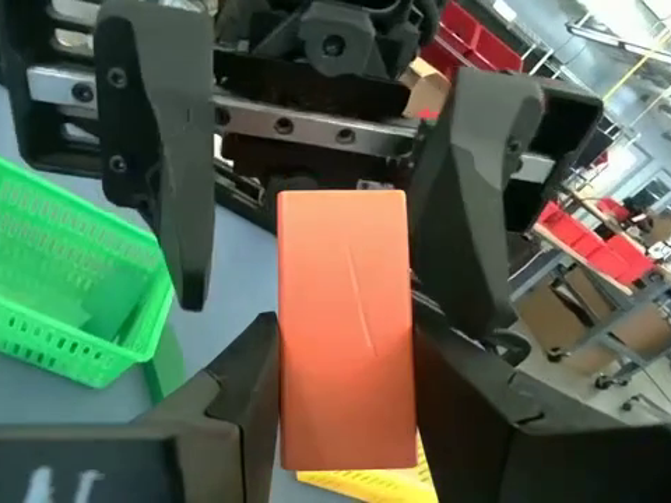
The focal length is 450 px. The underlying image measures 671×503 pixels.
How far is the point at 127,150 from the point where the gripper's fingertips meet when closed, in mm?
82

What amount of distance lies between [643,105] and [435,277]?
501.6 centimetres

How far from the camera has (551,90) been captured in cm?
16.2

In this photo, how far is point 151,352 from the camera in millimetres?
250

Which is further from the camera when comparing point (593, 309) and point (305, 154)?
point (593, 309)

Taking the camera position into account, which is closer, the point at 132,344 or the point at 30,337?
the point at 30,337

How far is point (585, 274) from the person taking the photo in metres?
3.60

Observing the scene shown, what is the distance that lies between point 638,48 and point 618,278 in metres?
2.33

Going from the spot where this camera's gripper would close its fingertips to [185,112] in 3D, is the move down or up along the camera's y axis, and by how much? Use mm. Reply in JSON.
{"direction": "up", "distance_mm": 50}

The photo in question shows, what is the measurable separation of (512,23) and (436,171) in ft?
15.07

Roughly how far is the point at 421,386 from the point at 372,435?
0.01 m

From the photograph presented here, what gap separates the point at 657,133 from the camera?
13.844 ft

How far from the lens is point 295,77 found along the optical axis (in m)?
0.15

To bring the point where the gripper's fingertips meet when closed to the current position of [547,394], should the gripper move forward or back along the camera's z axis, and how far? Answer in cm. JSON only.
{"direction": "back", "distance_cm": 4.1}

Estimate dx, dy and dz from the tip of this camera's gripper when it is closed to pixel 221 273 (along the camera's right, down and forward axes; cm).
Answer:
(-11.2, 0.2, 32.3)

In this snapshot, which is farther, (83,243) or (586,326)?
(586,326)

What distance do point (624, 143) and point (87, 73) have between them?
5.00 metres

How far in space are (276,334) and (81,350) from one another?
0.675 feet

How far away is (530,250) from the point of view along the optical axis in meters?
3.66

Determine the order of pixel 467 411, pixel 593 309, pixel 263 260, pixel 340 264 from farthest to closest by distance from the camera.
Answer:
1. pixel 593 309
2. pixel 263 260
3. pixel 340 264
4. pixel 467 411

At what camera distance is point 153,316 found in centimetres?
27.9

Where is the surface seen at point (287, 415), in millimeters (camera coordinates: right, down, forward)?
(-10, 34, 92)

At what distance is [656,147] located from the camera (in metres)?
4.27

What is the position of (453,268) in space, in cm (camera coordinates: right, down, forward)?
(2.7, 0.4, 10.6)

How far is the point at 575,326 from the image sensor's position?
3417 millimetres

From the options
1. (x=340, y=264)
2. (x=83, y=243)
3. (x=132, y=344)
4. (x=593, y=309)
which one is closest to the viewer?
(x=340, y=264)

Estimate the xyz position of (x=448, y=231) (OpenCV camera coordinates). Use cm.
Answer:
(2.6, -0.5, 11.0)
